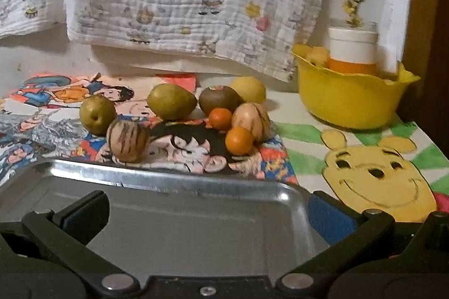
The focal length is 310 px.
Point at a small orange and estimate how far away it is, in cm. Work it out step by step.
Pixel: (240, 141)
Edges: (239, 126), (239, 156)
Size in the image = 156 - 126 = 30 px
Physical size: about 3.6 cm
Depth = focal length * physical size / size in the image = 310 * 3.6 / 30 = 37.2 cm
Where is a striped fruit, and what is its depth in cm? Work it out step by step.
Pixel: (128, 140)
Edges: (106, 138), (148, 144)
Size in the image = sqrt((148 - 106)^2 + (144 - 138)^2) = 42 px
Physical size: about 4.8 cm
Depth = focal length * physical size / size in the image = 310 * 4.8 / 42 = 35.4 cm
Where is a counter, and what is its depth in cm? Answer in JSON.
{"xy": [390, 165], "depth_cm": 35.3}
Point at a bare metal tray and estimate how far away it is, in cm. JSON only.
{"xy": [172, 186], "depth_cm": 29.9}
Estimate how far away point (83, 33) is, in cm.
49.7
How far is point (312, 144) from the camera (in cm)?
40.3
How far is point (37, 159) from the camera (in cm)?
32.8
